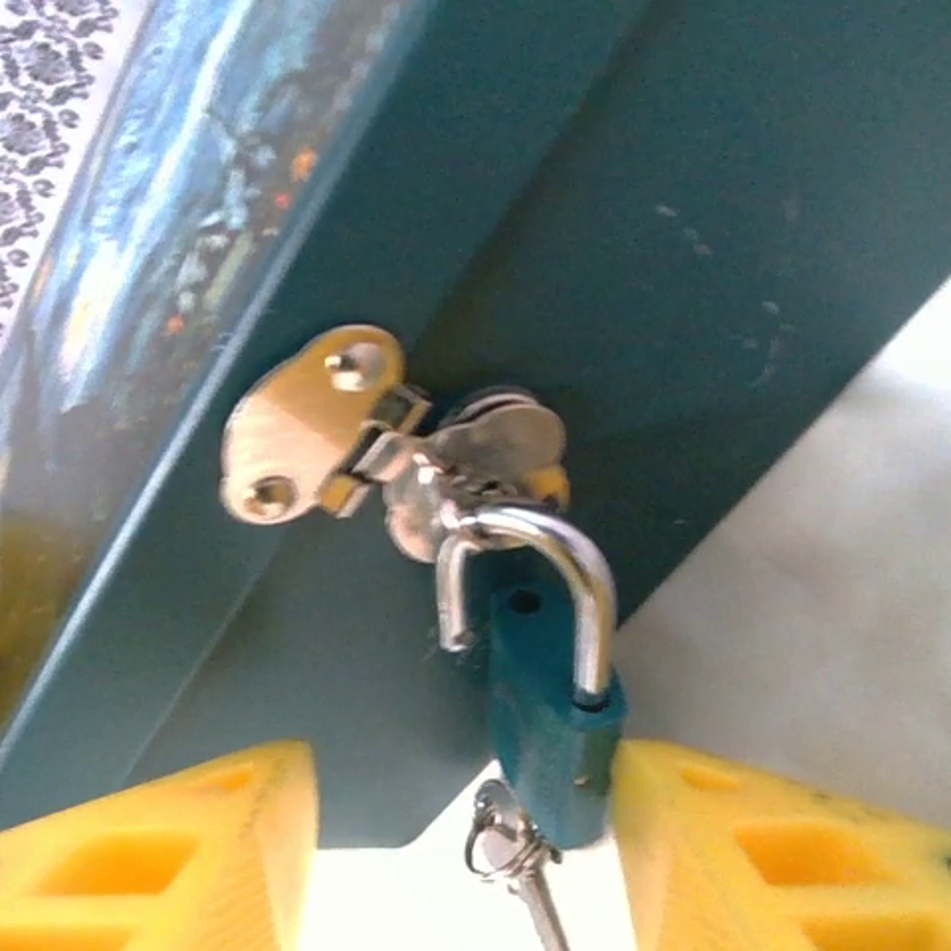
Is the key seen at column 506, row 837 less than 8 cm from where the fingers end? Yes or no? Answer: yes
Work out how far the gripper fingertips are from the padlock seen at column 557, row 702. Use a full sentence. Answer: From the end effector fingertips to the padlock seen at column 557, row 702 it is 1.5 cm.
